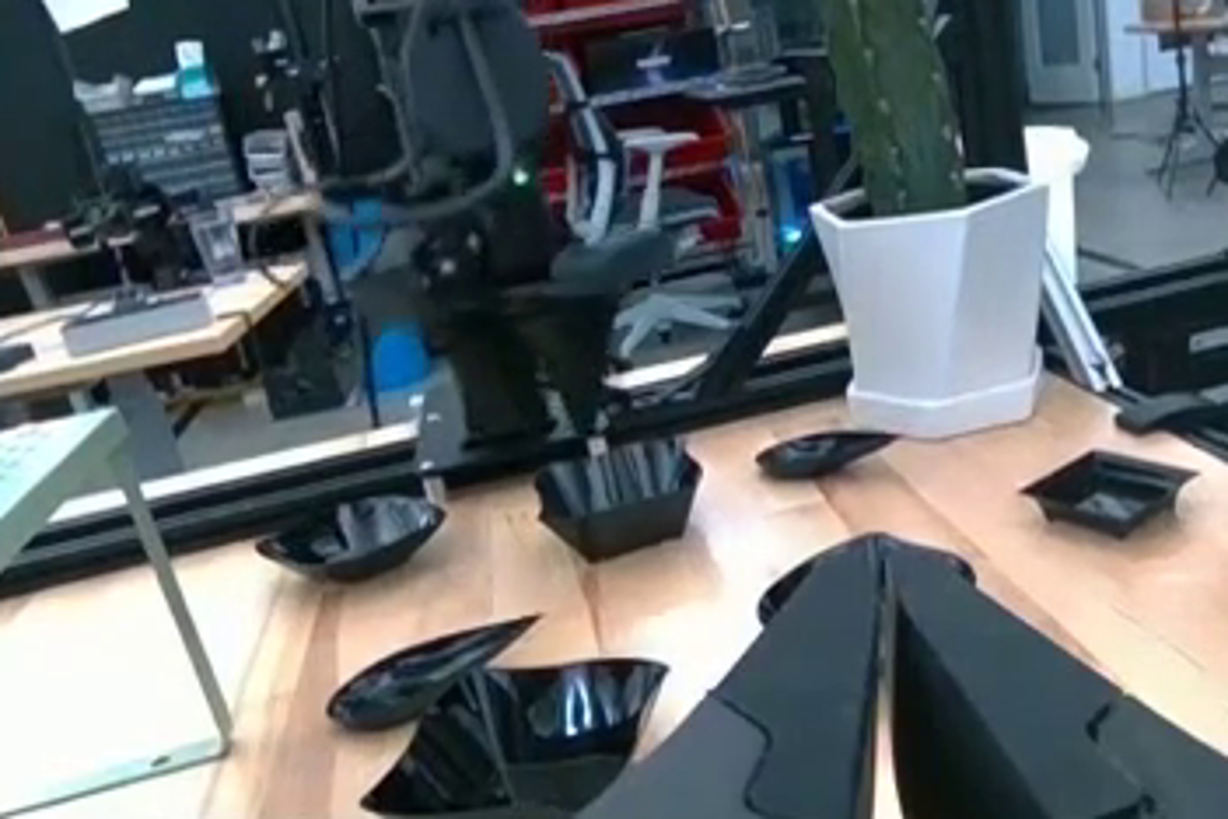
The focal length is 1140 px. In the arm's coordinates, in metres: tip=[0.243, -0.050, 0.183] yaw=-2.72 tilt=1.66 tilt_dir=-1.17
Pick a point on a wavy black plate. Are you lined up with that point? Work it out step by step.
Wavy black plate: at (397, 687)
Spot straight below the gripper: below the picture
Gap right in the picture ≈ -0.202 m
Gap up in the picture ≈ 0.338 m
Picture right, in the arm's axes = (cos(yaw), sin(yaw)) = (cos(-2.72), sin(-2.72)) = (-0.912, -0.409)
Picture up, in the arm's axes = (-sin(yaw), cos(yaw)) = (0.409, -0.912)
Move = gap right * picture right + gap up * picture up = -0.202 * (-0.912, -0.409) + 0.338 * (0.409, -0.912) = (0.322, -0.226) m
New position = tip + move = (0.243, -0.050) + (0.322, -0.226) = (0.565, -0.276) m
Distance to move = sqrt(0.322^2 + (-0.226)^2) = 0.393 m
Lined up (within 0.02 m)? 0.393 >= 0.02, so no
